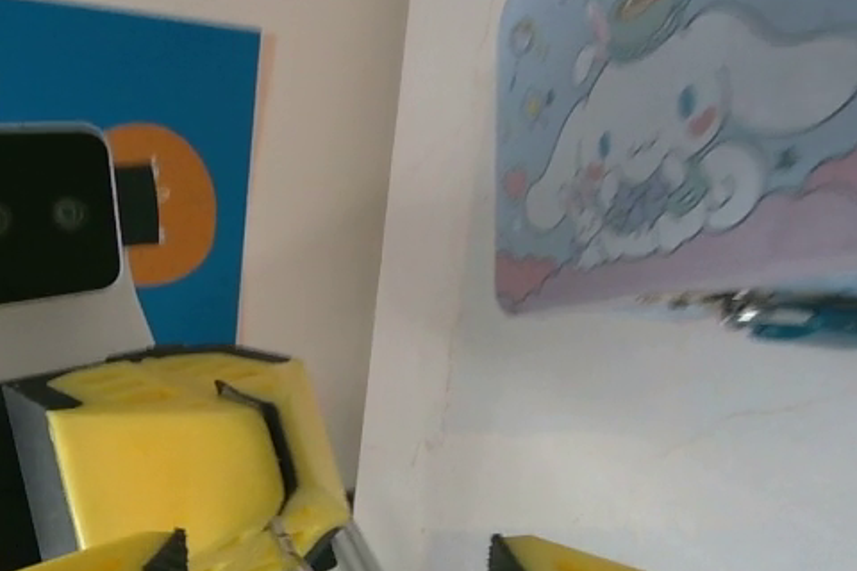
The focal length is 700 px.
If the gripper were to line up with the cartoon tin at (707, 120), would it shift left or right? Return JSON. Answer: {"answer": "right"}
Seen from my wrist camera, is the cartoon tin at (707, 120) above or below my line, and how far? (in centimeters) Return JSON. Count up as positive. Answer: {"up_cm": 4}
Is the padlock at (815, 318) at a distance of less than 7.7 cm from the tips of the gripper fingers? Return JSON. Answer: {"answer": false}
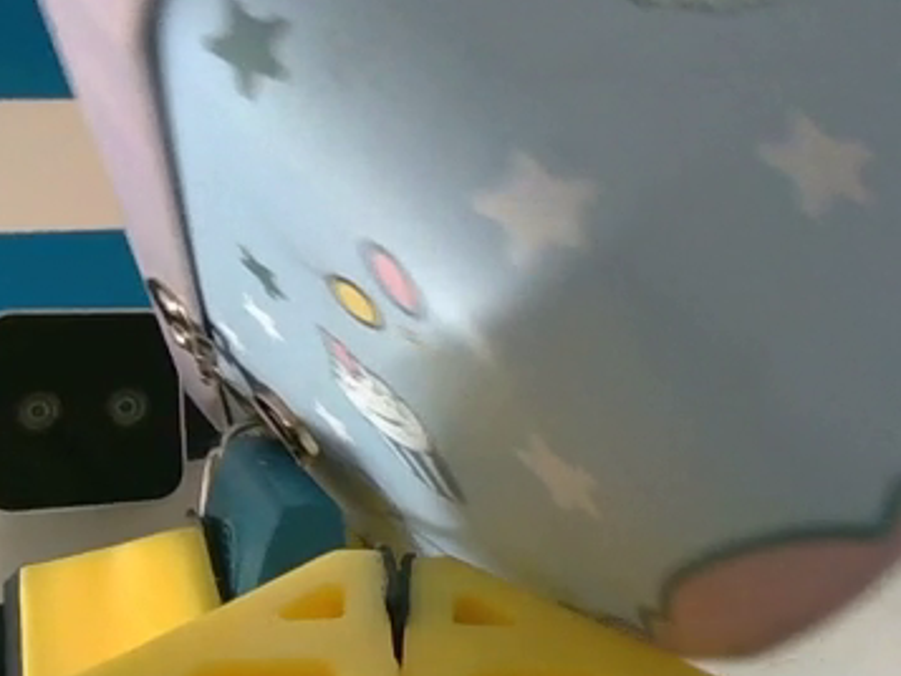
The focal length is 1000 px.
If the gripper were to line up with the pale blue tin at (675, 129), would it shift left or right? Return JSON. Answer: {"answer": "right"}
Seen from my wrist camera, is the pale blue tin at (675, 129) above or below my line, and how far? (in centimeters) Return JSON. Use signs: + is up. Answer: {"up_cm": 5}
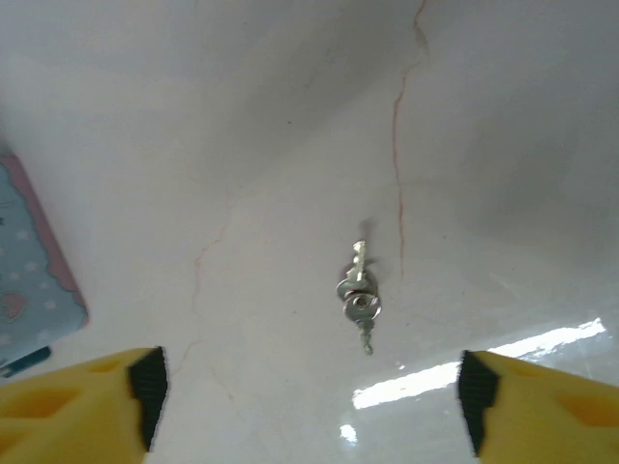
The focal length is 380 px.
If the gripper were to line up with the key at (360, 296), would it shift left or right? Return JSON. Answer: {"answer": "right"}
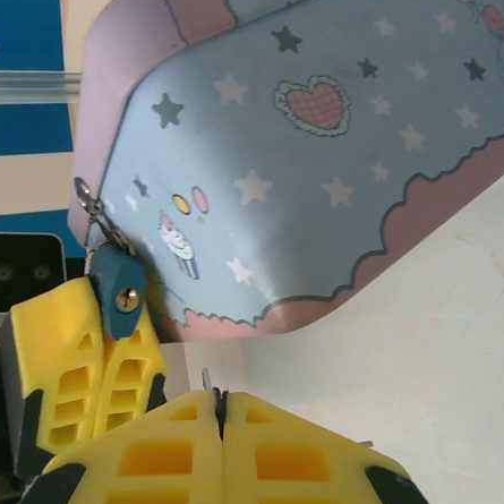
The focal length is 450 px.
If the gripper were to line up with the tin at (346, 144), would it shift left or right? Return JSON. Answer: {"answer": "right"}
